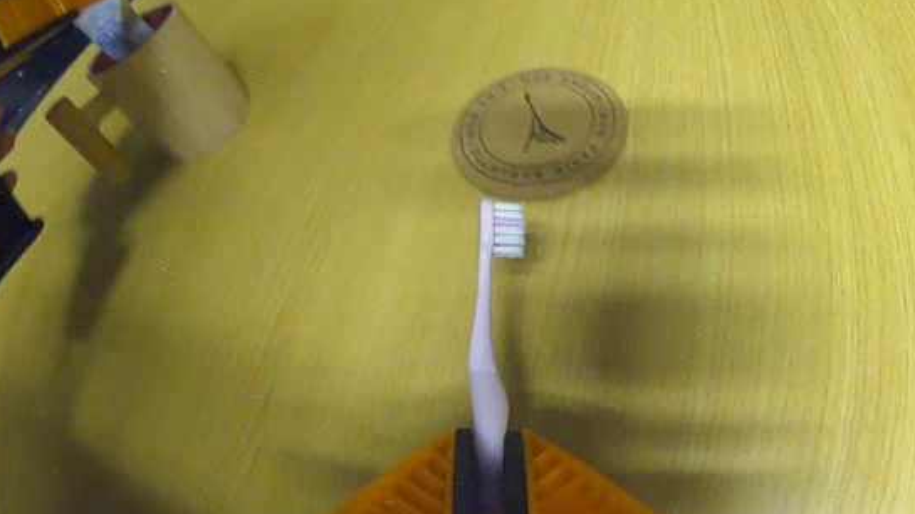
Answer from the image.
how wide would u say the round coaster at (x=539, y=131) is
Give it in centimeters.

around 10.1 cm

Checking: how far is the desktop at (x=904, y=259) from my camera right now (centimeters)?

around 19.1 cm

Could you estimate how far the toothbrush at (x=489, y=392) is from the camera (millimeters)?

around 151 mm

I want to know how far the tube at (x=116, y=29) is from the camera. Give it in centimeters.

around 28.6 cm

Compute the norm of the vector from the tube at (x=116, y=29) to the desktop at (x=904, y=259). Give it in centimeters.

around 47.9 cm

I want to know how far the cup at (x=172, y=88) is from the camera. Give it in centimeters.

around 30.9 cm

